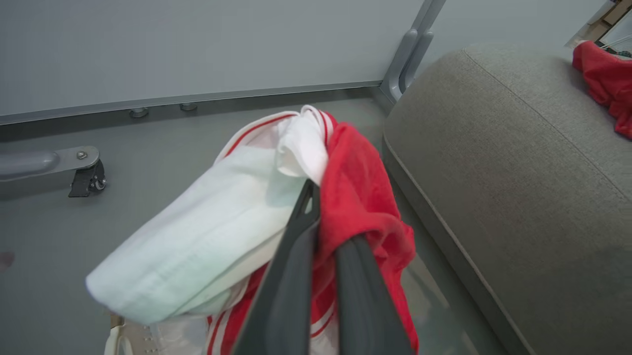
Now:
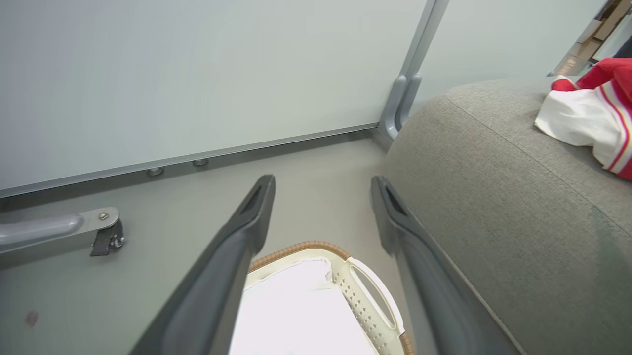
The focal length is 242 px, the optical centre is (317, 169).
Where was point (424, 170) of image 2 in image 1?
[430, 130]
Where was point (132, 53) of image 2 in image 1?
out of view
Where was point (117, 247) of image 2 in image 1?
[99, 190]
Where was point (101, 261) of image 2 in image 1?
[80, 203]
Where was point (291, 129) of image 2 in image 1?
[290, 78]
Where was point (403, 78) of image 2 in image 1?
[414, 32]
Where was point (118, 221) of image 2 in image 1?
[99, 161]
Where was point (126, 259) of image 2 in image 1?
[105, 203]
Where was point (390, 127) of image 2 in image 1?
[393, 87]
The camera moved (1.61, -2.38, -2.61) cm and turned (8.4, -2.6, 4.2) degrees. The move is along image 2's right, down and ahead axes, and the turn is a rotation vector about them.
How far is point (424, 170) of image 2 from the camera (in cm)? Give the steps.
In image 1: (430, 130)
Lens distortion: small
With the camera's turn undone = (430, 130) rotated by (-8.4, 2.6, -4.2) degrees = (440, 157)
Shift in x = 440 - 424 = 16 px
Pixels from centre = 440 - 317 = 123 px
Depth = (focal length * move right - pixels from centre * move ahead) / shift = (242 * 1.61 - 123 * (-2.61)) / 16 = (389.62 - (-321.03)) / 16 = 710.65 / 16 = 44.4 cm
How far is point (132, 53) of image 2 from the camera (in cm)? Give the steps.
In image 1: out of view, so can't triangulate
Depth: about 37.7 cm
